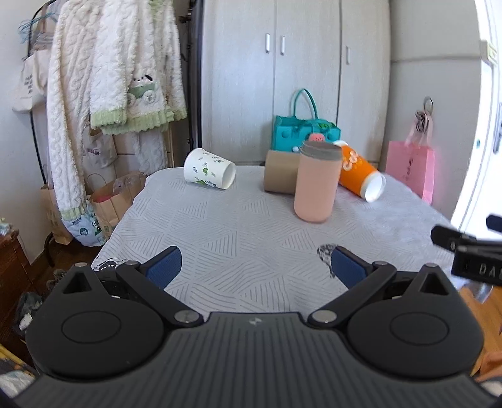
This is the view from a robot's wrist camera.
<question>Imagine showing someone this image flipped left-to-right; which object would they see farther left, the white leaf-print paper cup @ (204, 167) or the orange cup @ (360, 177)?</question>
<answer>the orange cup</answer>
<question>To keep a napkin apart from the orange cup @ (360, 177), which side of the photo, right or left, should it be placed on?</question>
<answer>left</answer>
